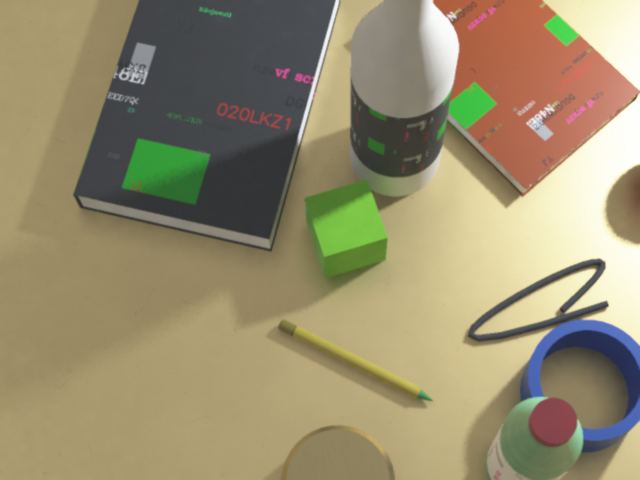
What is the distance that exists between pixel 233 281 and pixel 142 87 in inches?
7.15

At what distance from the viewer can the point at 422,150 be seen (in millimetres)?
986

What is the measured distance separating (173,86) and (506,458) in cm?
42.0

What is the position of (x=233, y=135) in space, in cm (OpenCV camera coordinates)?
(-7.1, -8.6, 105.3)

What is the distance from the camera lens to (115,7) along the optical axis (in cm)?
113.1

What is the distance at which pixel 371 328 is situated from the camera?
102.4 cm

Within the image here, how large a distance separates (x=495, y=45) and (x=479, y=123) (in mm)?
75

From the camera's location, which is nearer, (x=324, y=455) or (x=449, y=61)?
(x=449, y=61)

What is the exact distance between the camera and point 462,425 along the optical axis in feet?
3.27

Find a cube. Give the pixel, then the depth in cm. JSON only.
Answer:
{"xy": [346, 228], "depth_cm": 99.9}

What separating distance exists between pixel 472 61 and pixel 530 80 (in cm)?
5.2

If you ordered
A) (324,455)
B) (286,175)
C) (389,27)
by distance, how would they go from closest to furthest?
1. (389,27)
2. (324,455)
3. (286,175)

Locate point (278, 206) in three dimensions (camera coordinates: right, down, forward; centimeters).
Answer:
(-3.3, -2.7, 103.0)

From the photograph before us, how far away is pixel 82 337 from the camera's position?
102.6 centimetres

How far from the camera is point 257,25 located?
1088 millimetres

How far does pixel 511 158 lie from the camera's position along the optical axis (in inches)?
41.53

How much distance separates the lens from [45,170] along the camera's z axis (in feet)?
3.54

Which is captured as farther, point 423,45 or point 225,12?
point 225,12
